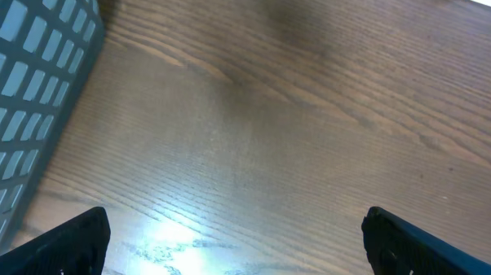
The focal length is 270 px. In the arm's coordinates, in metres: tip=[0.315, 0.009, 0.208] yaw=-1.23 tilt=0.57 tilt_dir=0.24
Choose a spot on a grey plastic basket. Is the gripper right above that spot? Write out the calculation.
Grey plastic basket: pixel (37, 25)
Going straight down, the gripper lands at: (220, 177)
Gap right in the image ≈ -0.140 m
Gap up in the image ≈ 0.120 m
Image right, in the arm's axes = (cos(yaw), sin(yaw)) = (cos(-1.23), sin(-1.23)) = (0.334, -0.942)
Image up, in the arm's axes = (-sin(yaw), cos(yaw)) = (0.942, 0.334)
Move = gap right · image right + gap up · image up = -0.140 · (0.334, -0.942) + 0.120 · (0.942, 0.334) = (0.066, 0.172) m
New position = tip + move = (0.315, 0.009) + (0.066, 0.172) = (0.381, 0.181) m
Distance to move = √(0.066² + 0.172²) = 0.184 m
Lined up (within 0.02 m)? 0.184 ≥ 0.02, so no
